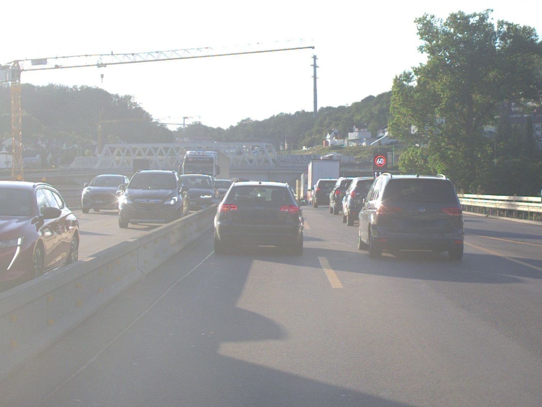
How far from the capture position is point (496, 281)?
703 inches

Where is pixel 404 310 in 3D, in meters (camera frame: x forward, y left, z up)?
(13.85, -1.53, -1.21)

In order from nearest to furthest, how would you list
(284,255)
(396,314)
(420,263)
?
1. (396,314)
2. (420,263)
3. (284,255)

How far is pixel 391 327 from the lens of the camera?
12.3m

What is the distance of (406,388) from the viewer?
8.64 m

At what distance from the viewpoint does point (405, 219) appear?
21.9 m

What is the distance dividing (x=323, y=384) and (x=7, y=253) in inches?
292

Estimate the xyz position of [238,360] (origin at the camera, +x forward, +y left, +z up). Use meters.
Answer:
(10.01, 0.27, -1.29)

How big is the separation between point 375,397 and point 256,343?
110 inches

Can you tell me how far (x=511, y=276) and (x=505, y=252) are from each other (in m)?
6.39

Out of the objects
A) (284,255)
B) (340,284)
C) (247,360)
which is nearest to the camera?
(247,360)

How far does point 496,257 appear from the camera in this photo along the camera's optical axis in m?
23.8

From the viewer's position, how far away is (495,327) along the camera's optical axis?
12.2 metres

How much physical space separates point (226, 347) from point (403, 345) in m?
1.62

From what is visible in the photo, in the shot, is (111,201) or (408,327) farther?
(111,201)

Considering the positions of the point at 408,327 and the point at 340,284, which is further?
the point at 340,284

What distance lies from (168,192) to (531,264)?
15.0 meters

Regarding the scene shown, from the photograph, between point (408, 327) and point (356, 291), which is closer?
point (408, 327)

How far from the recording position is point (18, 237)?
15.3m

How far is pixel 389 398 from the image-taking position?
8.26 m

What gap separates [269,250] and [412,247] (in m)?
3.46

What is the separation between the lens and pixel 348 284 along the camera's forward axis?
1697cm

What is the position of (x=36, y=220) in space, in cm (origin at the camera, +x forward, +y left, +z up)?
(1618, 313, -22)
